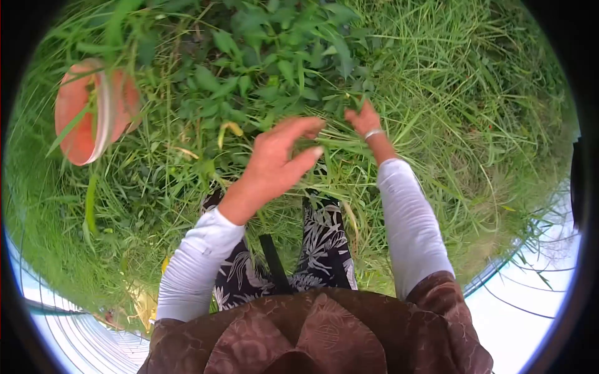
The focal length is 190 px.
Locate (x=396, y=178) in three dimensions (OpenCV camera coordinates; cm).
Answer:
(17.9, -1.2, 30.0)

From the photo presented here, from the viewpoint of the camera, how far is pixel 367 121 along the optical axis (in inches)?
15.29

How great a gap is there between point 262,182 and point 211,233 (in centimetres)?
9.8

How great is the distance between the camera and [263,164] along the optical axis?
0.221m

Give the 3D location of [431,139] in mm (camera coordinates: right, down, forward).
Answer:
(461, -156, 510)

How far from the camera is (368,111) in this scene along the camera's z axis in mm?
394

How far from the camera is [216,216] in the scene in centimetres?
23.9

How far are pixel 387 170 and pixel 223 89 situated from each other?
0.327 meters

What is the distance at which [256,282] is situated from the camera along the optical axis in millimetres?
439

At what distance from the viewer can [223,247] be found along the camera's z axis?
0.240 meters

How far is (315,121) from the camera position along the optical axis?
232mm

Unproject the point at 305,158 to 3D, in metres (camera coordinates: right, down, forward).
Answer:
(0.013, -0.032, 0.229)

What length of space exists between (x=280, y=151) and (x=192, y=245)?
0.587 feet

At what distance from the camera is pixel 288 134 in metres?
0.220

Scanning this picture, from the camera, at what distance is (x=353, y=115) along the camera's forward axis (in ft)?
1.321
